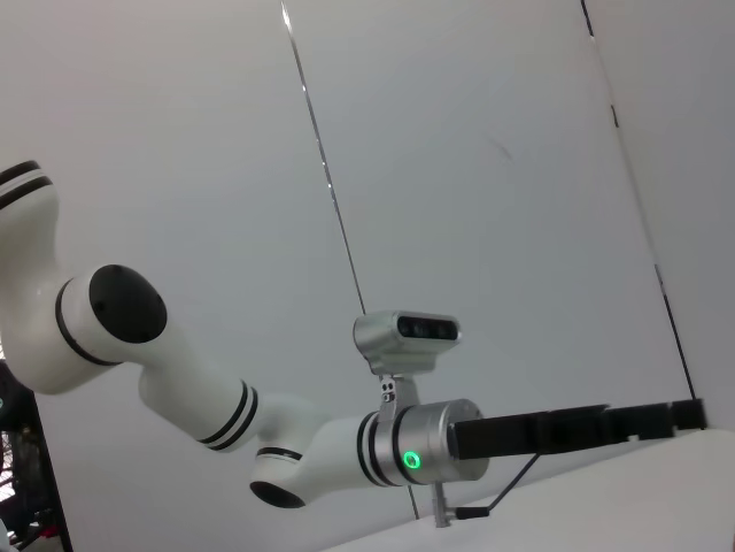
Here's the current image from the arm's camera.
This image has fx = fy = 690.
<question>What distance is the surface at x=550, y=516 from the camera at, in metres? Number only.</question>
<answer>0.795</answer>
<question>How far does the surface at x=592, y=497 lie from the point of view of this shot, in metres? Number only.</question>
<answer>0.823</answer>
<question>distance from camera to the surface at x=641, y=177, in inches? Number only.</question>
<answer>36.4</answer>
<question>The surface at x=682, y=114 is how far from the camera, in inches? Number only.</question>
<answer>33.0</answer>
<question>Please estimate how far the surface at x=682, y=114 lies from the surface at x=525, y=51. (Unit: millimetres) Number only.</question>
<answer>216</answer>
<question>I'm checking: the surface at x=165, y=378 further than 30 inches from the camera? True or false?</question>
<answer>false</answer>
